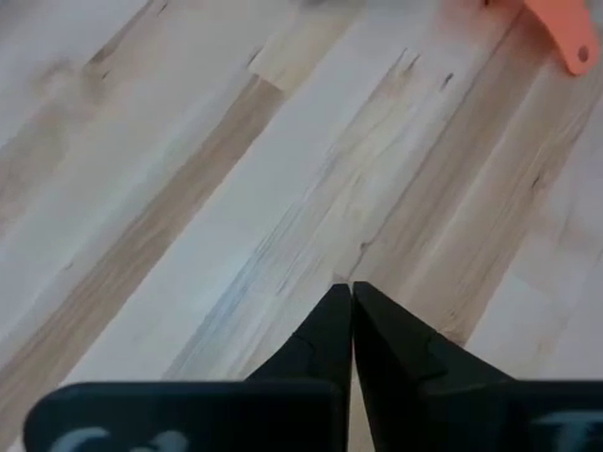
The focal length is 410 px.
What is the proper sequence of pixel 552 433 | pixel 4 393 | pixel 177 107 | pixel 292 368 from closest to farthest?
pixel 552 433 → pixel 292 368 → pixel 4 393 → pixel 177 107

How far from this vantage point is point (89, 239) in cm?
24.8

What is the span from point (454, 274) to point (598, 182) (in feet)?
0.380

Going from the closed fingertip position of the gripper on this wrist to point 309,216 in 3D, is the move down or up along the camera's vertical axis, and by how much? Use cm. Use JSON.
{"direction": "up", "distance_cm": 2.6}

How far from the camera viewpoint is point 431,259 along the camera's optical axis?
0.794 ft

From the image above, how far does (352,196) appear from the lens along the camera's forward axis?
25.4cm

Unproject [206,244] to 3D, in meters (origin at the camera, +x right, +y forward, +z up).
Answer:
(-0.057, 0.246, -0.011)

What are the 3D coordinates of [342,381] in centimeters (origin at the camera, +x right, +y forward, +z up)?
(0.6, 6.3, -2.4)

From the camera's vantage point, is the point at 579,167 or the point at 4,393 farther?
the point at 579,167

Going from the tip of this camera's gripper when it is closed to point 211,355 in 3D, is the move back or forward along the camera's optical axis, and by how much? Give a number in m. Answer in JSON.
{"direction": "forward", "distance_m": 0.119}

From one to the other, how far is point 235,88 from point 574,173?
22.9cm

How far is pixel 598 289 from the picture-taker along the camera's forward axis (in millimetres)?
235

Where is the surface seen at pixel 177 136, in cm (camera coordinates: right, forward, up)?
(-8.1, 26.7, 5.8)

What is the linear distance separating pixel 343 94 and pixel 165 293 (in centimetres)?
17.1

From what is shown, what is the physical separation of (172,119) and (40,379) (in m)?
0.172

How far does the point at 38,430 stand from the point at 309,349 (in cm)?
4.0

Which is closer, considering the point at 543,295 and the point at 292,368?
the point at 292,368

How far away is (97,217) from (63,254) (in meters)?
0.029

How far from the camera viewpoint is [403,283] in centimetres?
23.8

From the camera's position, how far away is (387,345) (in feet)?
0.229

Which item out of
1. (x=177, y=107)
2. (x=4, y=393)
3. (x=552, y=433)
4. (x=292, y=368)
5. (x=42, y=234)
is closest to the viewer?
(x=552, y=433)

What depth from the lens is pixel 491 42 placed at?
0.286m

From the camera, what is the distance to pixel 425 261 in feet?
0.792

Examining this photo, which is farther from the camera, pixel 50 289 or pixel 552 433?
pixel 50 289

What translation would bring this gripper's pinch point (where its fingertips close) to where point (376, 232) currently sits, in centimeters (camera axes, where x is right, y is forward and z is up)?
(3.3, 13.8, 1.6)

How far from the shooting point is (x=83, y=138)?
26.8 cm

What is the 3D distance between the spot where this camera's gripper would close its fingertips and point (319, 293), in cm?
13.0
